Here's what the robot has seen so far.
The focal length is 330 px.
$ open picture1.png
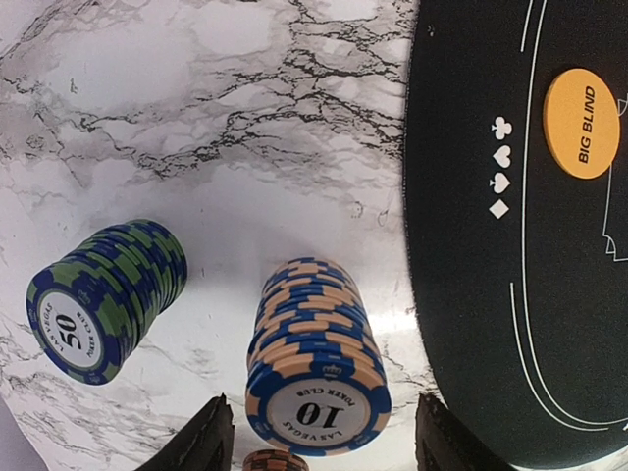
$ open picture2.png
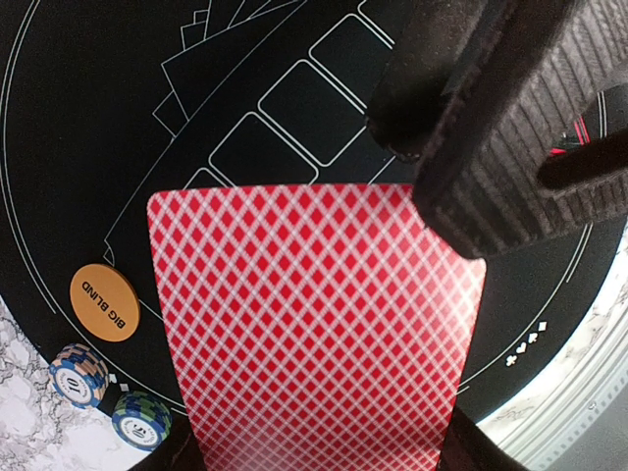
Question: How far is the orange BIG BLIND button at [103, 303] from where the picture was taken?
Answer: About 160 mm.

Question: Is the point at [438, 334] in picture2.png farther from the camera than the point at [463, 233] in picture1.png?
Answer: No.

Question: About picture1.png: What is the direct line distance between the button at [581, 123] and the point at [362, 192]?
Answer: About 104 mm.

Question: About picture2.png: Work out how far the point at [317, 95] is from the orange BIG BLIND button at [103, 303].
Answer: About 162 mm.

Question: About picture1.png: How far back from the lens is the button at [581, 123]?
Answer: About 106 mm.

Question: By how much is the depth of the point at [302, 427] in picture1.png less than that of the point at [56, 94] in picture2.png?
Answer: 50 mm.

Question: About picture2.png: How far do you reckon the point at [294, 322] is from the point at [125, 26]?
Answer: About 174 mm.

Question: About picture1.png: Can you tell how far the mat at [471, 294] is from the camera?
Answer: About 131 mm.

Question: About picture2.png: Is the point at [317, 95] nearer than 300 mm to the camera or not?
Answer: Yes.

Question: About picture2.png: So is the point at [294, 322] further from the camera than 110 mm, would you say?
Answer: No.

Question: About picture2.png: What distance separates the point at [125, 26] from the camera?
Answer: About 128 mm.

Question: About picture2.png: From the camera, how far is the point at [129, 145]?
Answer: About 145 mm.

